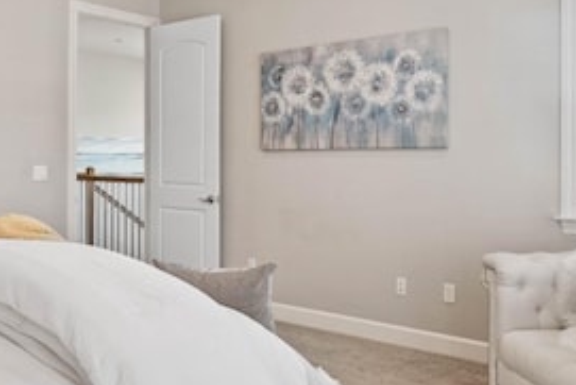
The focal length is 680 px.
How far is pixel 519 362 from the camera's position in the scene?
2790mm

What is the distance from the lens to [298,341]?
168 inches

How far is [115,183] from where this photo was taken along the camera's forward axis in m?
6.06

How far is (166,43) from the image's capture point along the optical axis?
5096 millimetres

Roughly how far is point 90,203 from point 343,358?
3326 millimetres

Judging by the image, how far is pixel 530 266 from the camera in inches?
119

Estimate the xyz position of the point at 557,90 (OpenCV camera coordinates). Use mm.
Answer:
(1379, -531, 3589)

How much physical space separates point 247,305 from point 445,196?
2.07m

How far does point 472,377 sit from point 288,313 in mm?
1433

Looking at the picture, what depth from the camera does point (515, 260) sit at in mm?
3031

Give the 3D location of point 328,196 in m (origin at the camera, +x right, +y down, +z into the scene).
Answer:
(0.25, 0.02, 4.50)

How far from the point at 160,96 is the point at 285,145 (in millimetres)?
1172

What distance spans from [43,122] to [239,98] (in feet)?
4.51

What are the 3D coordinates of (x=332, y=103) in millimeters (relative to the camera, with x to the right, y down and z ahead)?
(279, -583, 4415)

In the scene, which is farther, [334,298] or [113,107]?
[113,107]

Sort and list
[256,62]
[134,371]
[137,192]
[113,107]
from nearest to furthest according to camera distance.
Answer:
1. [134,371]
2. [256,62]
3. [137,192]
4. [113,107]

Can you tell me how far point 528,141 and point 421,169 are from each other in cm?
63

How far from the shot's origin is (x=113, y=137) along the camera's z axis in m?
8.26

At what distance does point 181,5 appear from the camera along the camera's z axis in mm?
5174

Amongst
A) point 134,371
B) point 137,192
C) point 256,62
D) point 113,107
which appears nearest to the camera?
point 134,371

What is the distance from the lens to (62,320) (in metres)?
1.42

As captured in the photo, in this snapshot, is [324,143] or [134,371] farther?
[324,143]
